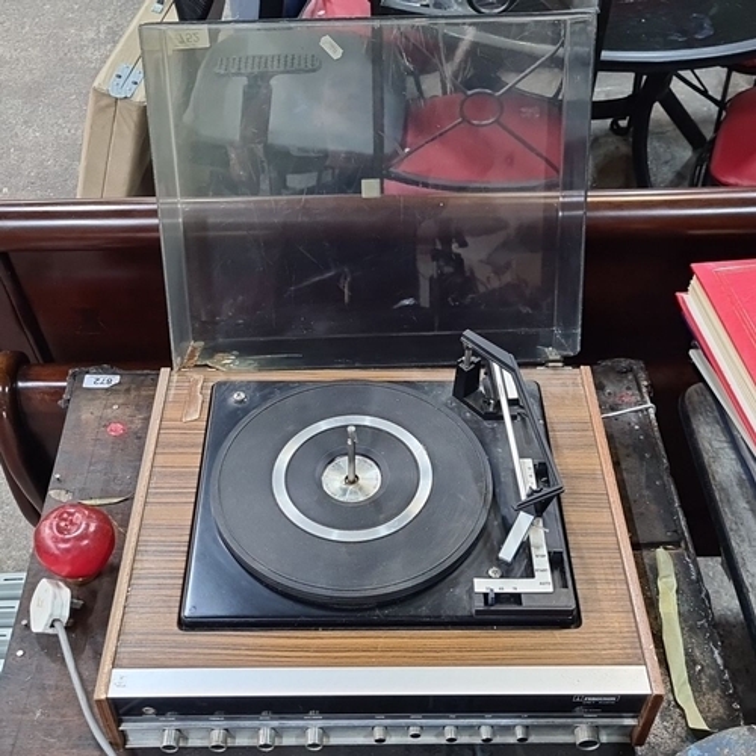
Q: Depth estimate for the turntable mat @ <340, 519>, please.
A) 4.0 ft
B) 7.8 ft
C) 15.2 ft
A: A
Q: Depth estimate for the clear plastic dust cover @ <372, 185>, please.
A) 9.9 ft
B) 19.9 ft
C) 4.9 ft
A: C
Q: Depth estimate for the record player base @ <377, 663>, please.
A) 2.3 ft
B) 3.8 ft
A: B
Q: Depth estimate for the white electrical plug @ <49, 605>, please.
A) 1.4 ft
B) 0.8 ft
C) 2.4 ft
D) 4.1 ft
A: D
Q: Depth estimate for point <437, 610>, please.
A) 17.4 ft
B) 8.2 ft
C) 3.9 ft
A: C
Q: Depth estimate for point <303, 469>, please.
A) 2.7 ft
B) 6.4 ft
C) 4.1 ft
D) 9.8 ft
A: C
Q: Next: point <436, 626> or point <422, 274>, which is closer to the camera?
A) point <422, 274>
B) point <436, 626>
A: B
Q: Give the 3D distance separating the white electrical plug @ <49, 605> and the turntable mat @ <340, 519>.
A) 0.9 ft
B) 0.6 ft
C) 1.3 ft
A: A
